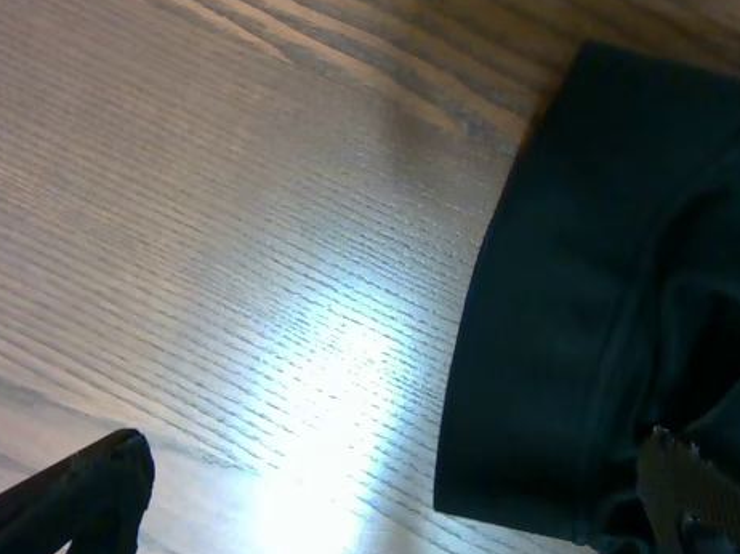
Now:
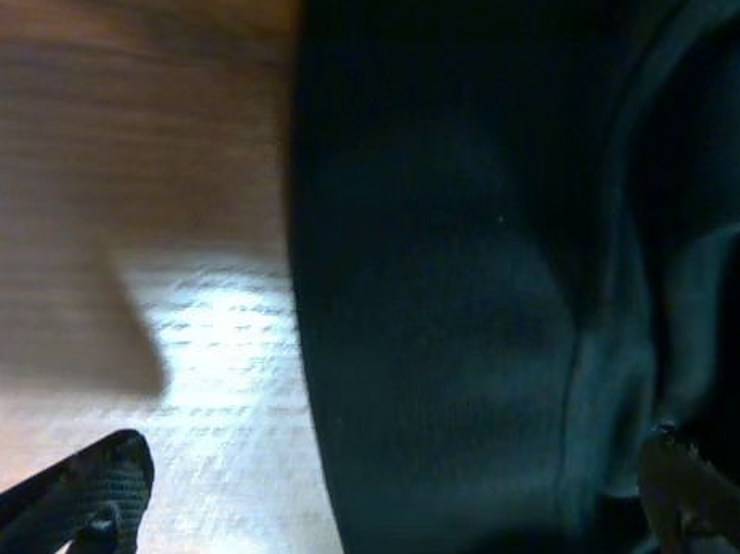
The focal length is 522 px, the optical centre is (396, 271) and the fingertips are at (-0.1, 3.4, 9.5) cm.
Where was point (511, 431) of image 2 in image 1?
[562, 382]
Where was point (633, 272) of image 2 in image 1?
[648, 298]
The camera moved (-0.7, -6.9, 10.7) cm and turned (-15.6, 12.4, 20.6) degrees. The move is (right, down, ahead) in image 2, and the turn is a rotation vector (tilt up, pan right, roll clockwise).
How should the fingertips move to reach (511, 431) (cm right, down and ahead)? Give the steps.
Same point in image 1: (562, 382)
Lens distortion: small
With the camera's turn undone = (562, 382) rotated by (15.6, -12.4, -20.6) degrees = (447, 197)
Disparity in y = 197 - 431 = -234 px
Pixels from centre = 197 - 271 = -74 px
Depth = (focal length * move down - pixels from centre * move ahead) / disparity = (522 * (-6.9) - (-74) * 10.7) / (-234) = (-3601.8 - (-791.8)) / (-234) = -2810 / (-234) = 12.0 cm
Right of the camera = (x - centre x) * depth / focal length = (511 - 396) * 12.0 / 522 = 2.6 cm
Down from the camera = (y - centre y) * depth / focal length = (431 - 271) * 12.0 / 522 = 3.7 cm
Offset = (right, down, depth) - fingertips = (2.6, 3.7, 12.0) - (-0.1, 3.4, 9.5) = (2.7, 0.3, 2.5) cm
Between the fingers? no
